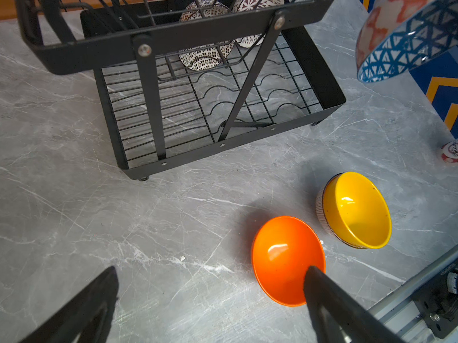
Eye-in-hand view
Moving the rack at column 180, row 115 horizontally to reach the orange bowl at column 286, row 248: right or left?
Right
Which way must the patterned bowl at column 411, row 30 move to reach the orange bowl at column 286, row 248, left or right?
Left
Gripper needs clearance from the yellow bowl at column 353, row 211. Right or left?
Left
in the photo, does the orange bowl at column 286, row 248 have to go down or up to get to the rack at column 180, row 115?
Up
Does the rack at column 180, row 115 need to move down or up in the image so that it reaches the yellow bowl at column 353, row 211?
Down
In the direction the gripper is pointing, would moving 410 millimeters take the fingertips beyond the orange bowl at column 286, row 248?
Yes
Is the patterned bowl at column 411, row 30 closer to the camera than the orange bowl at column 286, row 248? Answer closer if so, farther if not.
Closer
